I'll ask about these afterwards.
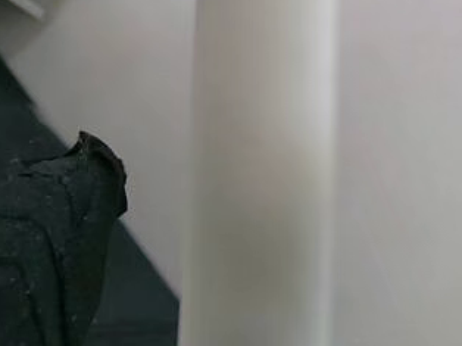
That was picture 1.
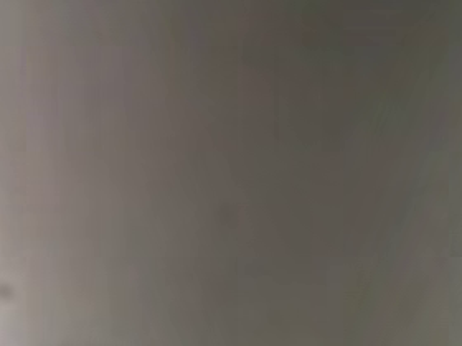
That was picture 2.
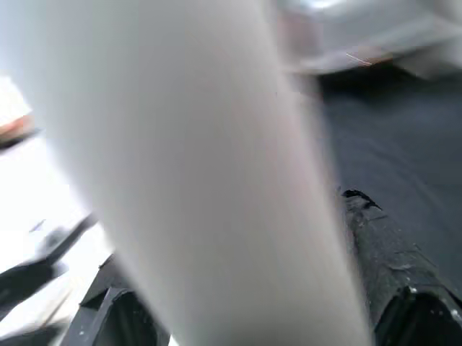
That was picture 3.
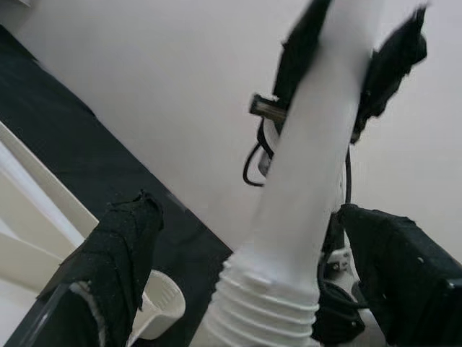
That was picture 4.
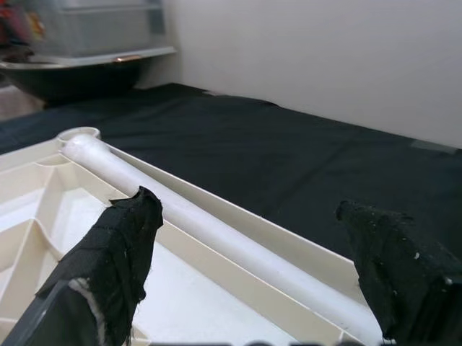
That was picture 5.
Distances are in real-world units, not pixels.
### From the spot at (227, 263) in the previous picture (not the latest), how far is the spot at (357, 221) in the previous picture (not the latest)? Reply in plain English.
Just about 83 mm.

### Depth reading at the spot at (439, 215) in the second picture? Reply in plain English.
Close to 48 mm.

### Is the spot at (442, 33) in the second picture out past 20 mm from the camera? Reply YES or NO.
YES.

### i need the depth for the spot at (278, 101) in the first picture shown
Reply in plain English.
Somewhere near 113 mm.

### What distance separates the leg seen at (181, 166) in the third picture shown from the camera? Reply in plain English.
It's about 46 mm away.

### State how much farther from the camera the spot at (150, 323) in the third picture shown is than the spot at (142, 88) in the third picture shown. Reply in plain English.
By about 23 mm.

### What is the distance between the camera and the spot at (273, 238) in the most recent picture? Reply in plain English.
The camera is 235 mm from the spot at (273, 238) in the most recent picture.

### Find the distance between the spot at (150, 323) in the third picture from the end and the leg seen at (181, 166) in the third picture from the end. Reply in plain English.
My estimate is 42 mm.

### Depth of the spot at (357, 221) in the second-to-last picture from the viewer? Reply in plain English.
Roughly 96 mm from the viewpoint.

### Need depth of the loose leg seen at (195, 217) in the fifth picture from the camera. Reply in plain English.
Somewhere near 245 mm.

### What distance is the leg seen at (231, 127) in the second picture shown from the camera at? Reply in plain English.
It's about 42 mm away.

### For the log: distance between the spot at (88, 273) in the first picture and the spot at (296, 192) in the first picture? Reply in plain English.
Somewhere around 38 mm.

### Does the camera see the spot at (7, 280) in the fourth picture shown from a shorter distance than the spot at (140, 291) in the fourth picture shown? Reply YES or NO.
NO.

